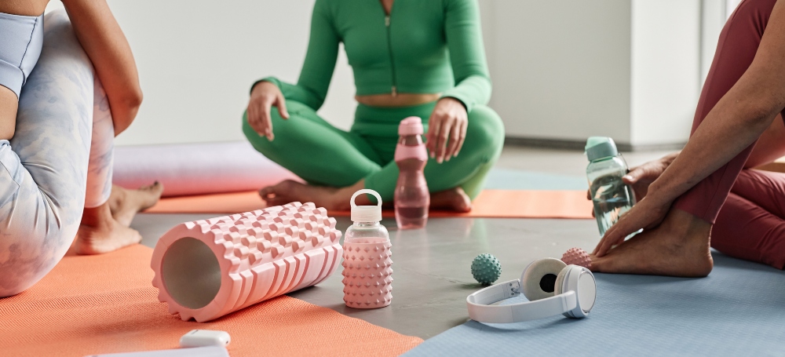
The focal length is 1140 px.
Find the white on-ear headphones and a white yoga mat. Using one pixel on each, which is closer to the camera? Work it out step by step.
White on-ear headphones: pixel (540, 293), depth ≈ 169.6 cm
White yoga mat: pixel (196, 168), depth ≈ 330.0 cm
Depths: 169.6 < 330.0
Closer: white on-ear headphones
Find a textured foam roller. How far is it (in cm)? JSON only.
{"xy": [243, 259], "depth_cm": 164.9}
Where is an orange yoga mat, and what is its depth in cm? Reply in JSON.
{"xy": [481, 205], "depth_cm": 287.6}
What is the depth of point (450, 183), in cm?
277.3
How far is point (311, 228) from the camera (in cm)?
179.6
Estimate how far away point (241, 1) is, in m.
3.928
